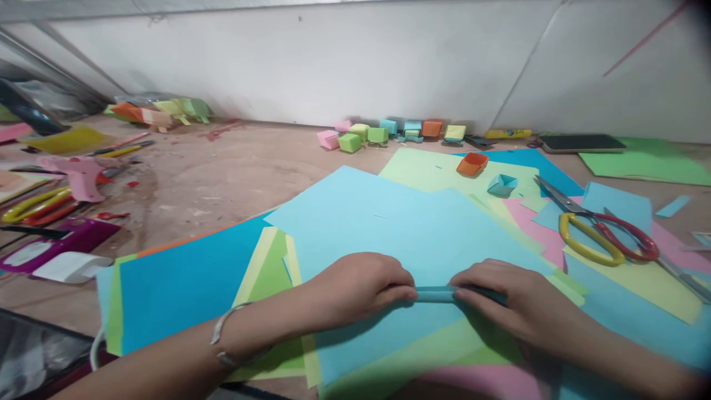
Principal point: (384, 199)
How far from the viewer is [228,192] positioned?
0.35 meters

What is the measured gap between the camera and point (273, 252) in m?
0.26

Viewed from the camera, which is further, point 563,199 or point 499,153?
point 499,153

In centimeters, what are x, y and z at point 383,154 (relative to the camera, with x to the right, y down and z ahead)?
(-0.3, -14.0, 41.2)

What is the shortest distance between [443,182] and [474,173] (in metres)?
0.06

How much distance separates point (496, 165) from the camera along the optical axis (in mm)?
375

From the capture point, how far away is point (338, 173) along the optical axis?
1.217 ft

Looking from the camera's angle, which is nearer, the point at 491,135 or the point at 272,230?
the point at 272,230

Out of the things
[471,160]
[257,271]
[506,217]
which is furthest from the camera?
[471,160]

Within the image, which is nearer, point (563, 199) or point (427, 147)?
point (563, 199)

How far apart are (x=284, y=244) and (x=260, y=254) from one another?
0.04 metres

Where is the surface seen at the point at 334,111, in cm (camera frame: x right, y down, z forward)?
(-13.7, -31.6, 47.5)

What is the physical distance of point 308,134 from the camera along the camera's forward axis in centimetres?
50.0

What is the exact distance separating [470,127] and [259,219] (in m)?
0.53

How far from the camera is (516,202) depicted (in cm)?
30.7

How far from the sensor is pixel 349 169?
375 mm

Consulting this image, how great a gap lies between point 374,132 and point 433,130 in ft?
0.46

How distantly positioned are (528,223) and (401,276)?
9.43 inches

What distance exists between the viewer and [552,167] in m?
0.37

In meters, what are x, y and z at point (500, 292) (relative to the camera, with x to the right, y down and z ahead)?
(0.105, 0.112, 0.161)

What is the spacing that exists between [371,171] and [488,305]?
31.9cm

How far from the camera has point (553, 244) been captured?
0.833 ft

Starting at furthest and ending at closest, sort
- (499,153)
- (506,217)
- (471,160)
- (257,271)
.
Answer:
(499,153)
(471,160)
(506,217)
(257,271)
